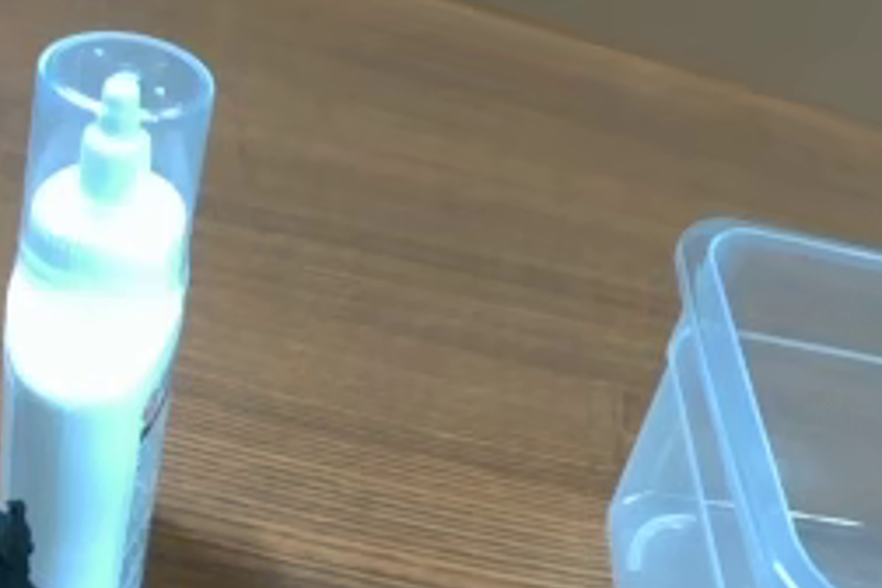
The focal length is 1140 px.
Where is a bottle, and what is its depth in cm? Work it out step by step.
Location: (120, 106)
Edge pixels: (3, 348), (166, 371)
Size in the image = sqrt((166 - 3)^2 + (371 - 348)^2) = 165 px
Actual size: about 2.8 cm
Distance from the camera = focal length * actual size / size in the image = 1140 * 2.8 / 165 = 19.3 cm
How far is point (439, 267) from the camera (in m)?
0.409
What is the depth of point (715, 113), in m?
0.598
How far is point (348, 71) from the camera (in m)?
0.506
